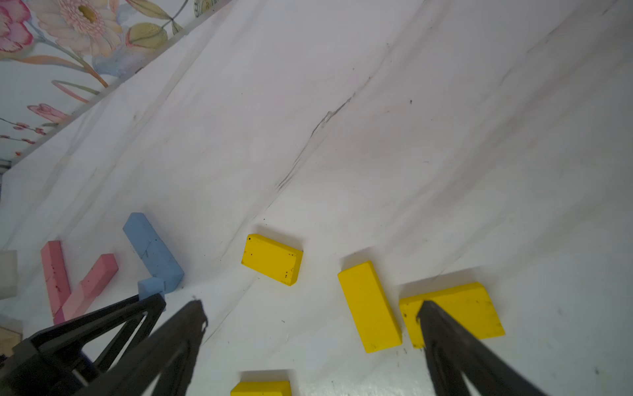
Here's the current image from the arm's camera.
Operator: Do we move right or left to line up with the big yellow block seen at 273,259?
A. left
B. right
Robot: A
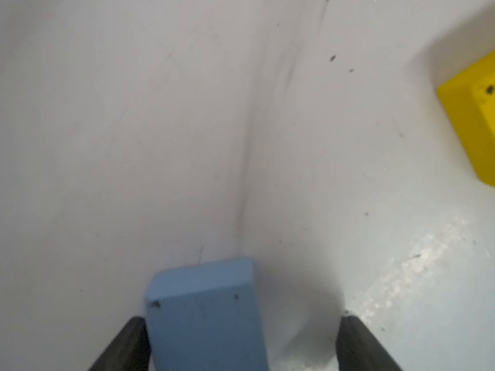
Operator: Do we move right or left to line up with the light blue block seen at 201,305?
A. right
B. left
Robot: B
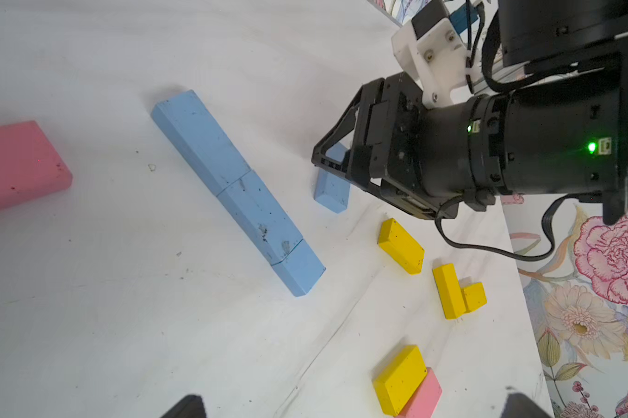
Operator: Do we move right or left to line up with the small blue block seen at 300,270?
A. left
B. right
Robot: A
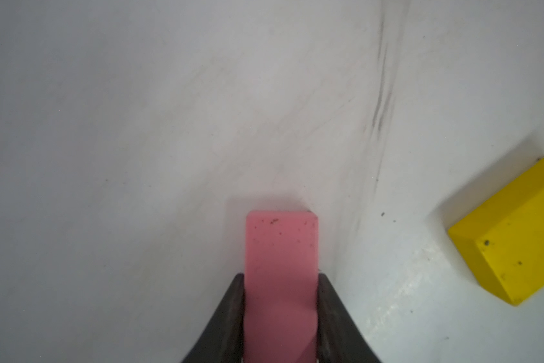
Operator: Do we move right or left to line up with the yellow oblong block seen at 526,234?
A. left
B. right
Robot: B
